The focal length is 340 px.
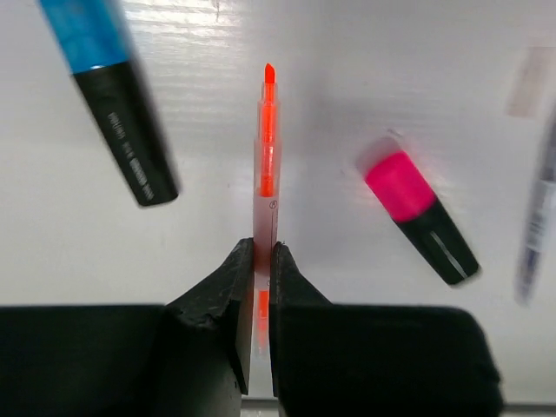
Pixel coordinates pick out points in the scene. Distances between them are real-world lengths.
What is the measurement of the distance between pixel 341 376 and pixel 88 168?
19.5 cm

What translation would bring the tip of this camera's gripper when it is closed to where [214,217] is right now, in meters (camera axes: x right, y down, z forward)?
(-0.032, -0.013, 0.054)

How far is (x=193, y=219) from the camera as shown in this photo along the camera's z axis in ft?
0.669

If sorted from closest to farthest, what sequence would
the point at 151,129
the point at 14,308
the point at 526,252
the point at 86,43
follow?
the point at 14,308
the point at 86,43
the point at 151,129
the point at 526,252

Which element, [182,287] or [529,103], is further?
[182,287]

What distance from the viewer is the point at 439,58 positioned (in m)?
0.164

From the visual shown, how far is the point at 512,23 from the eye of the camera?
0.157 m

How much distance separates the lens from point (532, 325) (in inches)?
10.10

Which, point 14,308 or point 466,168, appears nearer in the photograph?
point 14,308

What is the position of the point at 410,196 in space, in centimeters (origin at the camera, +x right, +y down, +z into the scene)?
(7.2, -0.8, 18.4)

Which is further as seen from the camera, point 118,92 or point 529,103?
point 529,103

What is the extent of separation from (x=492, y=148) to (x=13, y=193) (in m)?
0.270

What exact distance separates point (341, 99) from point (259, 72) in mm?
43

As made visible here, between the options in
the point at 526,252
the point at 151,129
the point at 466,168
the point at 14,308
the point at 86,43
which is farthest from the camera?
the point at 526,252

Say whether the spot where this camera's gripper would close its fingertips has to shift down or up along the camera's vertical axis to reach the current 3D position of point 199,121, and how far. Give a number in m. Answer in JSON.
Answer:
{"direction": "up", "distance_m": 0.063}

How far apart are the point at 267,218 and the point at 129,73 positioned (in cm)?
9.5

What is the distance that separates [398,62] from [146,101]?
12.5 centimetres

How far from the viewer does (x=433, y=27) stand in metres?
0.157

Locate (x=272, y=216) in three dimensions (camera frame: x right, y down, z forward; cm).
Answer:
(-0.2, 0.2, 12.8)

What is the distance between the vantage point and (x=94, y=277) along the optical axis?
224 millimetres

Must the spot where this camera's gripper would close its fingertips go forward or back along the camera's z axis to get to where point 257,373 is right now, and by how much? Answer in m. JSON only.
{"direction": "back", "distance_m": 0.039}

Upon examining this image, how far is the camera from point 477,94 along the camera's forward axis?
17.2 centimetres

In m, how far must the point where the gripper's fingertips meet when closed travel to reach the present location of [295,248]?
0.069

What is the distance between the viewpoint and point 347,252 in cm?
21.9

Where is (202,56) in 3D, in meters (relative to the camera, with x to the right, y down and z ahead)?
(-0.036, -0.073, 0.161)

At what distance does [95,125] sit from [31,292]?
5.47 inches

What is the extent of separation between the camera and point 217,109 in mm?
173
